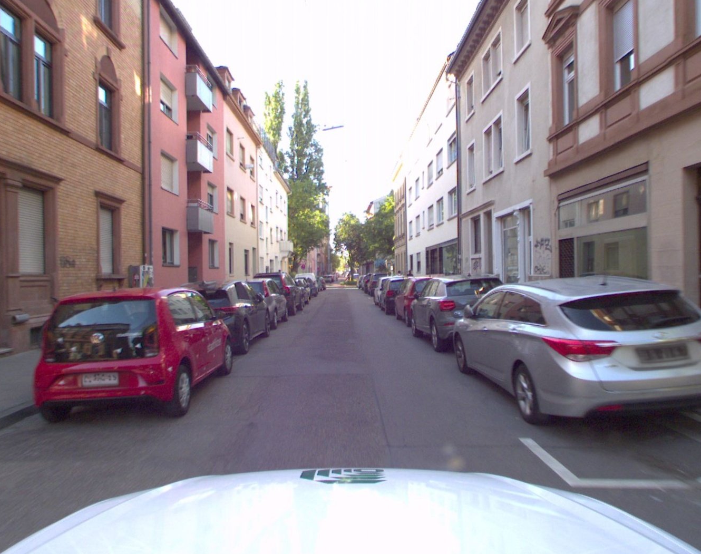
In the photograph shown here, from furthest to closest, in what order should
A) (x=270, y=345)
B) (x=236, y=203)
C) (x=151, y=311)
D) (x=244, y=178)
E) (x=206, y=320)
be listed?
(x=244, y=178), (x=236, y=203), (x=270, y=345), (x=206, y=320), (x=151, y=311)

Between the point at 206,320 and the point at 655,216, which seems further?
the point at 655,216

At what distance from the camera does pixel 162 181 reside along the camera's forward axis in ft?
58.6

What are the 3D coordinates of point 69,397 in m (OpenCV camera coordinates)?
(-3.04, 1.28, 5.42)

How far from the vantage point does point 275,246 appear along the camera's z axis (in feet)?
157

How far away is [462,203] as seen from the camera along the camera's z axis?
2394 cm

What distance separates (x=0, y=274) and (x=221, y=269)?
55.0 ft

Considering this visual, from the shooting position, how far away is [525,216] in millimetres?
16381

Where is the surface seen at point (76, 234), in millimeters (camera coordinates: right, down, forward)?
(-6611, -997, 12048)

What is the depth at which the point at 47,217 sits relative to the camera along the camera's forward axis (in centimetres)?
1101

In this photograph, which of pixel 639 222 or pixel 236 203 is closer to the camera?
pixel 639 222

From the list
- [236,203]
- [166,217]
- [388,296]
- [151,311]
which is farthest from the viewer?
[236,203]

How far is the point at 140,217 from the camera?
1609 centimetres

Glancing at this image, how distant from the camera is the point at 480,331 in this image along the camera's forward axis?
23.7 ft

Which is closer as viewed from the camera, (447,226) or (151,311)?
(151,311)

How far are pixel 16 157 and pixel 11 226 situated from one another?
1.34 meters

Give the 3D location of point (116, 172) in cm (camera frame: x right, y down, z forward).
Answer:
(-669, -295, 1429)

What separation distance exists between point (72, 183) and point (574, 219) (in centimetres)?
1213

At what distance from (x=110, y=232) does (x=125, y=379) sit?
1017 centimetres

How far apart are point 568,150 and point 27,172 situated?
12.2 meters

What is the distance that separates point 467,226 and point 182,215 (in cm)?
1226

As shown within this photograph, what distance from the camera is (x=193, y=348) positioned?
6306mm

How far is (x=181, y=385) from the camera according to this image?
5.75m
